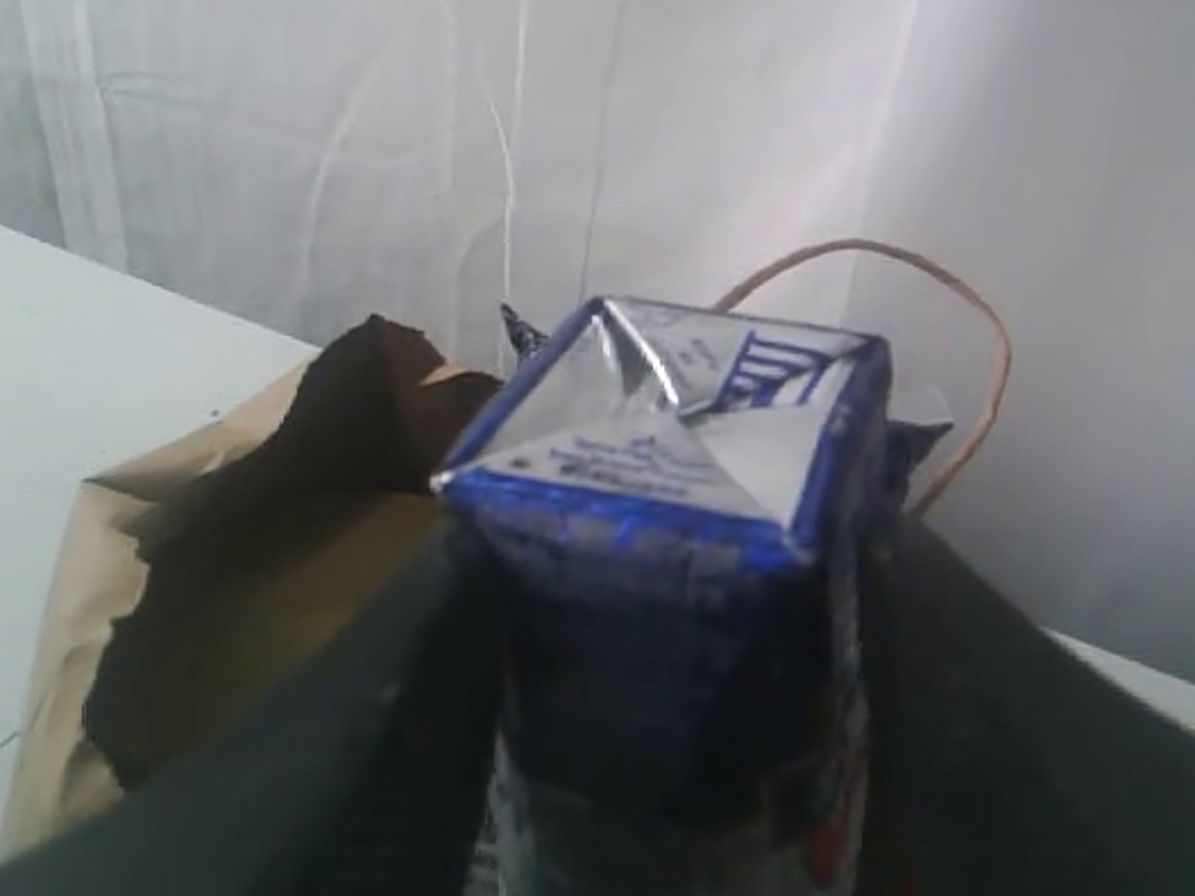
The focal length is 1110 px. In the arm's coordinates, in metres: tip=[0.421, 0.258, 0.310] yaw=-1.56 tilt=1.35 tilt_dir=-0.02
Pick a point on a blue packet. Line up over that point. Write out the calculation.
Blue packet: at (660, 491)
Going straight down, the gripper lands at: (652, 602)
Offset right in the picture ≈ -0.003 m
Offset up in the picture ≈ -0.007 m (measured parallel to the ground, though from here the point appears above the landing spot)
Picture right, in the arm's axes = (cos(yaw), sin(yaw)) = (cos(-1.56), sin(-1.56)) = (0.011, -1.000)
Picture up, in the arm's axes = (-sin(yaw), cos(yaw)) = (1.000, 0.011)
Move = offset right · picture right + offset up · picture up = -0.003 · (0.011, -1.000) + (-0.007) · (1.000, 0.011) = (-0.007, 0.003) m
New position = tip + move = (0.421, 0.258) + (-0.007, 0.003) = (0.414, 0.261) m
Distance to move = √((-0.007)² + 0.003²) = 0.008 m
Already lined up (within 0.02 m)? 0.008 < 0.02, so yes
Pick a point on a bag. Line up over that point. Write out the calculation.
Bag: at (184, 556)
Going straight down, the gripper lands at: (652, 602)
Offset right in the picture ≈ -0.077 m
Offset up in the picture ≈ 0.074 m
Picture right, in the arm's axes = (cos(yaw), sin(yaw)) = (cos(-1.56), sin(-1.56)) = (0.011, -1.000)
Picture up, in the arm's axes = (-sin(yaw), cos(yaw)) = (1.000, 0.011)
Move = offset right · picture right + offset up · picture up = -0.077 · (0.011, -1.000) + 0.074 · (1.000, 0.011) = (0.073, 0.078) m
New position = tip + move = (0.421, 0.258) + (0.073, 0.078) = (0.494, 0.336) m
Distance to move = √(0.073² + 0.078²) = 0.107 m
Already lined up (within 0.02 m)? 0.107 ≥ 0.02, so no
